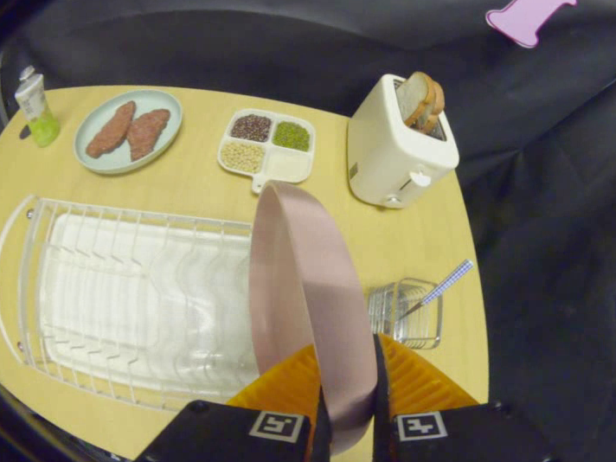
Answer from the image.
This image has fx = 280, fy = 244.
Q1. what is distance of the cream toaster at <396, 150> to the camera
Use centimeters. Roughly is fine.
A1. 35 centimeters

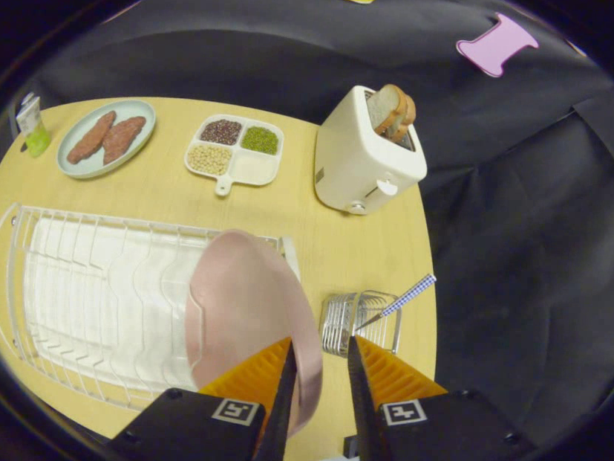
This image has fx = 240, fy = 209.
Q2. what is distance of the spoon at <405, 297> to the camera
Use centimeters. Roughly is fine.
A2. 28 centimeters

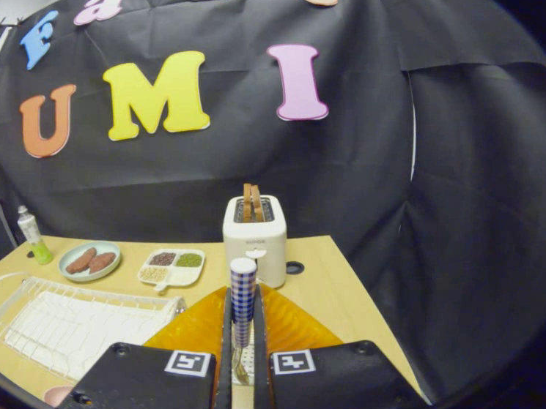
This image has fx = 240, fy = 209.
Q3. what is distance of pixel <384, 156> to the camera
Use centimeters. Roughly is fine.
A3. 75 centimeters

